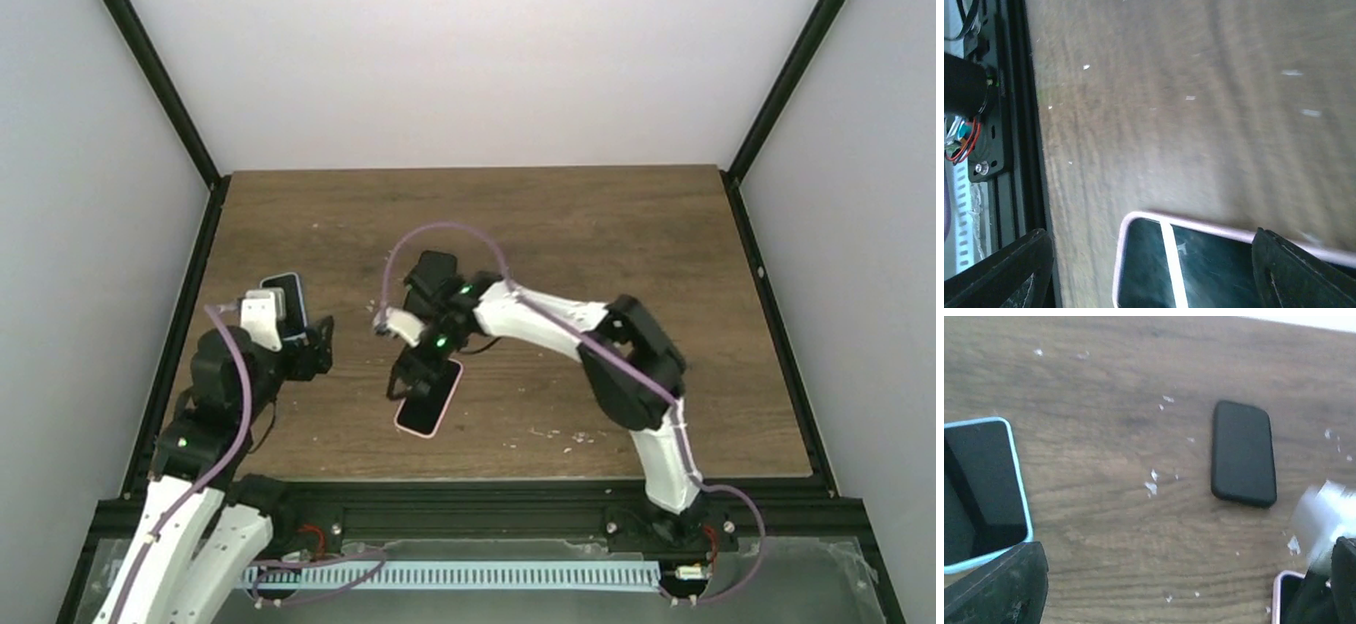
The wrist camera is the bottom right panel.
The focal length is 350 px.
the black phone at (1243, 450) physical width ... 8.0cm.
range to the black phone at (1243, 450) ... 42.4cm.
